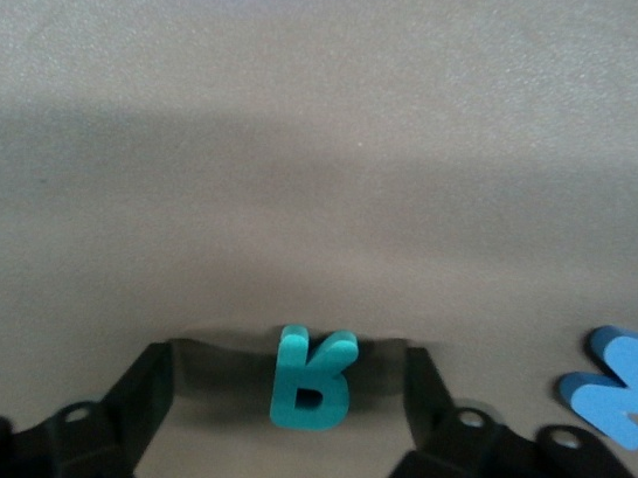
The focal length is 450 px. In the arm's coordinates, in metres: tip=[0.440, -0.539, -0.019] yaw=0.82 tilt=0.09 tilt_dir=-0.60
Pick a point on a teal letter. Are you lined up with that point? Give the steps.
Teal letter: pixel (311, 393)
Going straight down, the gripper lands at: (288, 373)
Gap right in the picture ≈ 0.009 m
Gap up in the picture ≈ 0.003 m
Picture right, in the arm's axes = (cos(yaw), sin(yaw)) = (cos(0.82), sin(0.82)) = (0.682, 0.731)
Picture up, in the arm's axes = (-sin(yaw), cos(yaw)) = (-0.731, 0.682)
Move = gap right · picture right + gap up · picture up = 0.009 · (0.682, 0.731) + 0.003 · (-0.731, 0.682) = (0.004, 0.009) m
New position = tip + move = (0.440, -0.539) + (0.004, 0.009) = (0.444, -0.530) m
Distance to move = √(0.004² + 0.009²) = 0.010 m
Lined up (within 0.02 m)? 0.010 < 0.02, so yes
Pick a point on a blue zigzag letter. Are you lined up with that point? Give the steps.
Blue zigzag letter: pixel (602, 401)
Going straight down, the gripper lands at: (288, 373)
Gap right in the picture ≈ 0.103 m
Gap up in the picture ≈ -0.001 m
Picture right, in the arm's axes = (cos(yaw), sin(yaw)) = (cos(0.82), sin(0.82)) = (0.682, 0.731)
Picture up, in the arm's axes = (-sin(yaw), cos(yaw)) = (-0.731, 0.682)
Move = gap right · picture right + gap up · picture up = 0.103 · (0.682, 0.731) + (-0.001) · (-0.731, 0.682) = (0.071, 0.075) m
New position = tip + move = (0.440, -0.539) + (0.071, 0.075) = (0.511, -0.464) m
Distance to move = √(0.071² + 0.075²) = 0.103 m
Lined up (within 0.02 m)? 0.103 ≥ 0.02, so no
